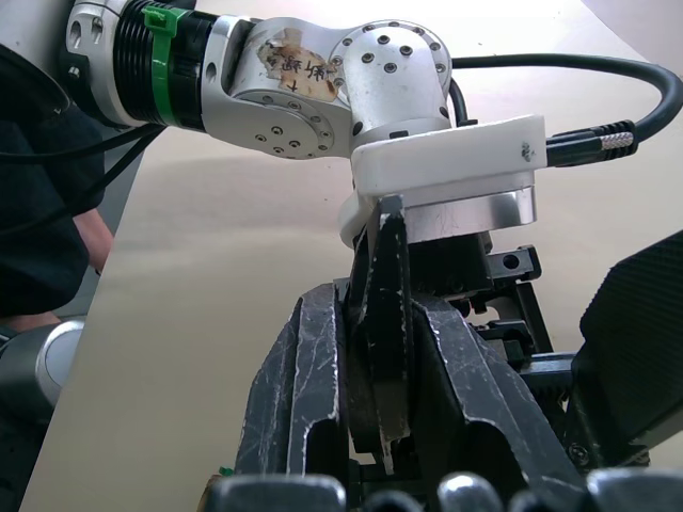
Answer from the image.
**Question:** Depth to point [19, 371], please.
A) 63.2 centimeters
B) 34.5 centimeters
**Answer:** B)

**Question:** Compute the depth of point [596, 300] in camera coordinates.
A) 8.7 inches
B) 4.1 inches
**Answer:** B)

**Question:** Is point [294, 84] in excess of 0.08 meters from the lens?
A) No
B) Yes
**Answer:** B)

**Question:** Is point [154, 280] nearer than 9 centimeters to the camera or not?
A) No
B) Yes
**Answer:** A)

